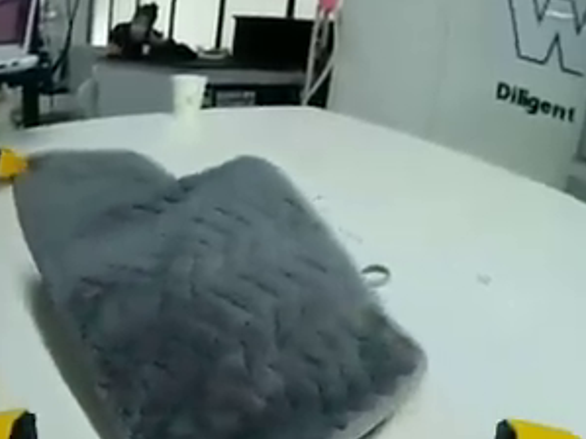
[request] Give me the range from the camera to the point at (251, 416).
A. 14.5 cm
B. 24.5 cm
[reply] A. 14.5 cm
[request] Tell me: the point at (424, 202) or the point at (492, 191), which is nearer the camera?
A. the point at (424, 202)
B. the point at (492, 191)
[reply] A. the point at (424, 202)
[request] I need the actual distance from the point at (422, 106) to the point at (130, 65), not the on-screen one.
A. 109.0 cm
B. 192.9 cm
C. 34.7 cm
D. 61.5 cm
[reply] B. 192.9 cm
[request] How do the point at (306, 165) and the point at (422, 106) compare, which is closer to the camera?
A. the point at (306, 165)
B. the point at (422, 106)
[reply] A. the point at (306, 165)
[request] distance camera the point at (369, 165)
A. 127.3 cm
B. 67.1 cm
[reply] B. 67.1 cm
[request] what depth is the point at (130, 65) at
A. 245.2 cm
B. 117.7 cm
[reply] A. 245.2 cm
